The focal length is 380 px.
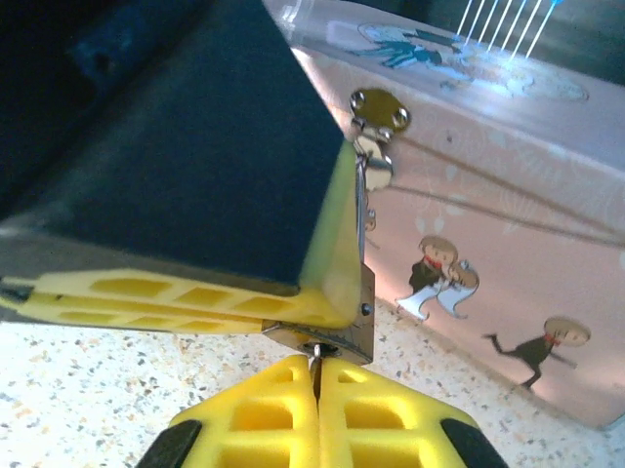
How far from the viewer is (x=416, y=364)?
0.543ft

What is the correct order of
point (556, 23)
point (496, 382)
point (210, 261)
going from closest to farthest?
point (210, 261) → point (496, 382) → point (556, 23)

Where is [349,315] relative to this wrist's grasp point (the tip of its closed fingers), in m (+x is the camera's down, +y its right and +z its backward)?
(-0.017, 0.006, 0.008)

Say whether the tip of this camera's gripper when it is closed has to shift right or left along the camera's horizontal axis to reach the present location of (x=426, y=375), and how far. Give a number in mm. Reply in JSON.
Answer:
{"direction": "right", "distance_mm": 46}

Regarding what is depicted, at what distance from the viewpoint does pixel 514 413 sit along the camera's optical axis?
15.5cm

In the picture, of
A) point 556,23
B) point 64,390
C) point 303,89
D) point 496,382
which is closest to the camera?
point 303,89

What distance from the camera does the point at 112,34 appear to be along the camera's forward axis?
50 mm

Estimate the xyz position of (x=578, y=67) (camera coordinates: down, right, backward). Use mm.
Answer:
(-227, 353, -504)

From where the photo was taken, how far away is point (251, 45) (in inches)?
2.51

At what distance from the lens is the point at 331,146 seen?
0.237ft

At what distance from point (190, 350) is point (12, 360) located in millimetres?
65

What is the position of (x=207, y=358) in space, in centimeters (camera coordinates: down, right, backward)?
(4.9, -4.3, -15.4)

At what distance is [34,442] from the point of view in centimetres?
12.4

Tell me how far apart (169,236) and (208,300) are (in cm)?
2.0

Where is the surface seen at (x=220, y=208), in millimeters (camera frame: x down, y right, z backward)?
(-4, -12, -50)

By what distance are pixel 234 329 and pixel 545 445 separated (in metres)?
0.137

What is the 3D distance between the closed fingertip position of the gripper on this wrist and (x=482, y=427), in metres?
0.095

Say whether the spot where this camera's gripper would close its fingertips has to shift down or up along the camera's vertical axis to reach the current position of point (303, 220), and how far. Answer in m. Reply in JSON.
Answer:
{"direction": "up", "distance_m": 0.037}

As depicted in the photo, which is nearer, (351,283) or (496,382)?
(351,283)

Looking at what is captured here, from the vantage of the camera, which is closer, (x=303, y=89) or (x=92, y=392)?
(x=303, y=89)

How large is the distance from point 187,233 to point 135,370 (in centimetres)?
12.5

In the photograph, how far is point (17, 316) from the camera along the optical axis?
68 mm

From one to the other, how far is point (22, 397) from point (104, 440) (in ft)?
0.115

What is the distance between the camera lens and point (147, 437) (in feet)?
0.426

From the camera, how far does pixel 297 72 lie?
7.1 centimetres

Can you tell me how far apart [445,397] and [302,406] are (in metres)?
0.111
